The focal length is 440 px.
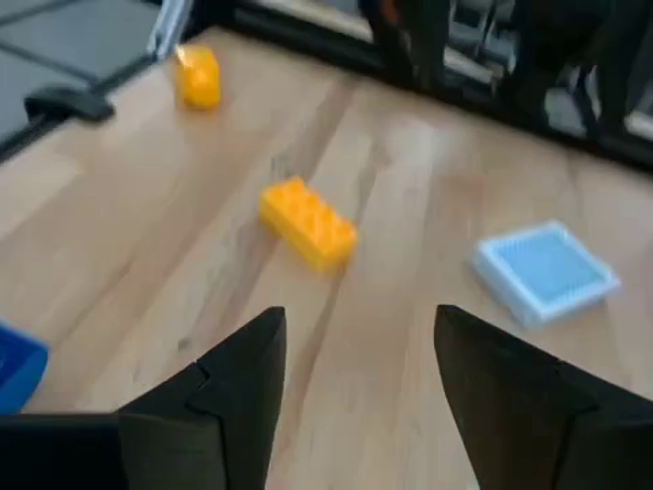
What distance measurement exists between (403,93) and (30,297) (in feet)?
1.339

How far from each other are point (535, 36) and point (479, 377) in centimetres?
46.7

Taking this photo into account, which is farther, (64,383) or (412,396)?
(412,396)

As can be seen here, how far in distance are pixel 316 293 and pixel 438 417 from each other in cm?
9.5

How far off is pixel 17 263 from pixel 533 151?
46.2 cm

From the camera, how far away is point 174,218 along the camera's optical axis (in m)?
0.279

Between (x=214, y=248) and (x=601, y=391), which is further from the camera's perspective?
(x=214, y=248)

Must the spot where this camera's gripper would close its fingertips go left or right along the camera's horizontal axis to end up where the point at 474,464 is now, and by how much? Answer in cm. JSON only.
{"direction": "right", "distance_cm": 2.0}

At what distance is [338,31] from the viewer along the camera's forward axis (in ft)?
1.708

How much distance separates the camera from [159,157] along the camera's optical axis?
31.9 cm

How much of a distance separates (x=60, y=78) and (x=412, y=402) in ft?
6.436

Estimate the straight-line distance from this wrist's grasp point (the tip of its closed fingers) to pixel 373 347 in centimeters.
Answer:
14.4

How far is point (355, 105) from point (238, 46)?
5.89 inches

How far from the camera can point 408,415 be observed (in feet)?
0.732

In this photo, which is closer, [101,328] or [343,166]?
[101,328]

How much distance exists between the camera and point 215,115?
37.3 centimetres

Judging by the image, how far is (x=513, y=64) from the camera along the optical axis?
18.43 inches

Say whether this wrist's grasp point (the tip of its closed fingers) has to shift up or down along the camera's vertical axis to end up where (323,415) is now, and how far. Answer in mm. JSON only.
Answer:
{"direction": "down", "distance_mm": 64}

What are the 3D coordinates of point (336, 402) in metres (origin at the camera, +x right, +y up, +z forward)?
(0.005, -0.078, 0.219)

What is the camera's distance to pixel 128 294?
23.3 cm

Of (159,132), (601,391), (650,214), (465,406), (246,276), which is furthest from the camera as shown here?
(650,214)

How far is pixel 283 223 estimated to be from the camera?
28.2 centimetres

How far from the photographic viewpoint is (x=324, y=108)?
0.427 meters

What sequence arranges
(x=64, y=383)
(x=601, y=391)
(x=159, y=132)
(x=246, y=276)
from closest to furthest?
(x=601, y=391) → (x=64, y=383) → (x=246, y=276) → (x=159, y=132)

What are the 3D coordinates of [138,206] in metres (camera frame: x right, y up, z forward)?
(-0.121, 0.025, 0.279)

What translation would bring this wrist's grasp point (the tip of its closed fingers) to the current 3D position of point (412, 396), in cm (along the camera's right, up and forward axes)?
(3.7, -6.1, 12.2)

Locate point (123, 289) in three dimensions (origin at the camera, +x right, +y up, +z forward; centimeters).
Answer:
(-11.0, -2.4, 23.4)
